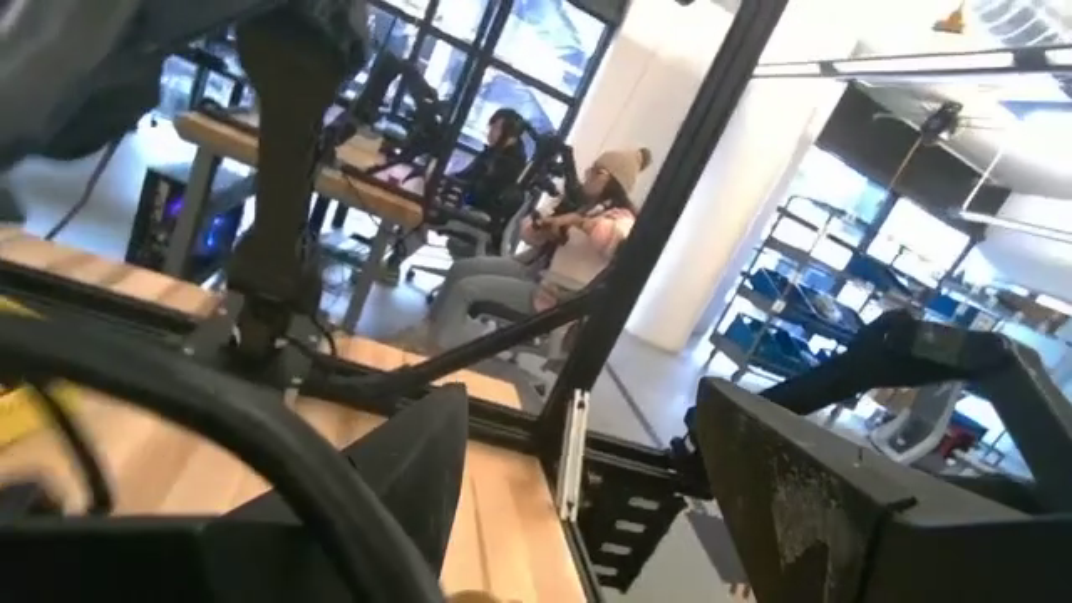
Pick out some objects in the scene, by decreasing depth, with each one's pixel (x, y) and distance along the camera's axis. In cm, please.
blue storage bin: [861, 267]; 442.9 cm
blue storage bin: [779, 352]; 420.8 cm
wooden workbench: [221, 139]; 168.9 cm
wooden workbench: [508, 541]; 53.0 cm

